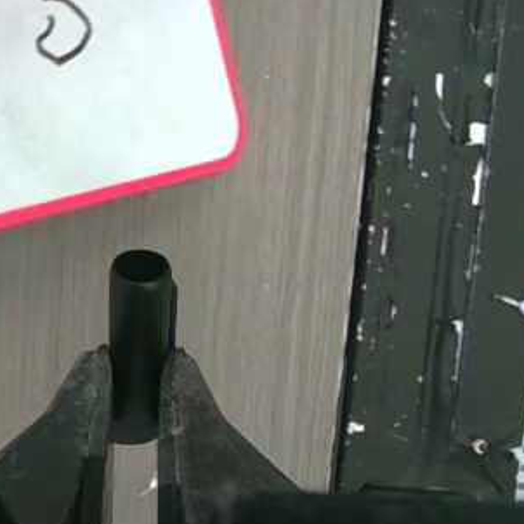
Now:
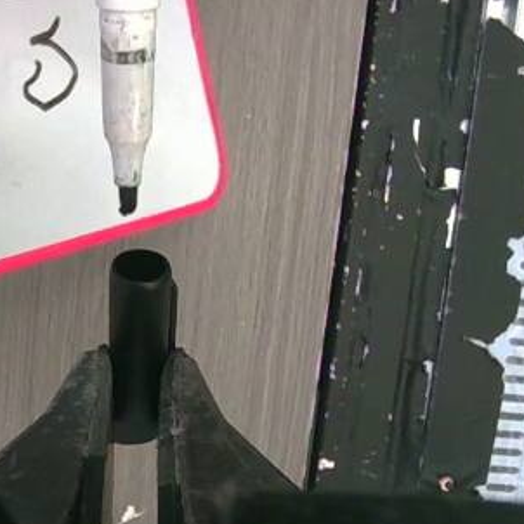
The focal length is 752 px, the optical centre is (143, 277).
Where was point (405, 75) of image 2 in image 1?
[426, 30]
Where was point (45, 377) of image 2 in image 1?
[71, 343]
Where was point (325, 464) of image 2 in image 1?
[354, 427]
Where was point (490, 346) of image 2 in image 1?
[522, 304]
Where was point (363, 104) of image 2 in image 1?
[384, 61]
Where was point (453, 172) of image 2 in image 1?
[479, 127]
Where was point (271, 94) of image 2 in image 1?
[290, 54]
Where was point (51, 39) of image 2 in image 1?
out of view
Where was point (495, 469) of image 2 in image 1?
out of view
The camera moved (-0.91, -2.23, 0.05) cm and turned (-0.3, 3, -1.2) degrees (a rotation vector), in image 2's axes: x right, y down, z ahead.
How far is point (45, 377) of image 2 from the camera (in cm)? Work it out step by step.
Same point in image 1: (71, 343)
Lens distortion: small
Corrected for the turn = (71, 343) rotated by (0.3, -3, 1.2) degrees = (30, 338)
Disparity in y = 338 - 377 = -39 px
Pixels from centre = 338 - 277 = 61 px
Depth = (focal length * move down - pixels from centre * move ahead) / disparity = (752 * (-2.23) - 61 * 0.05) / (-39) = (-1676.96 - 3.05) / (-39) = -1680.01 / (-39) = 43.1 cm
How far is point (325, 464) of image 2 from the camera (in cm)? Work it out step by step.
Same point in image 1: (354, 427)
Lens distortion: small
Corrected for the turn = (354, 427) rotated by (0.3, -3, 1.2) degrees = (309, 425)
Disparity in y = 425 - 464 = -39 px
Pixels from centre = 425 - 277 = 148 px
Depth = (focal length * move down - pixels from centre * move ahead) / disparity = (752 * (-2.23) - 148 * 0.05) / (-39) = (-1676.96 - 7.4) / (-39) = -1684.36 / (-39) = 43.2 cm
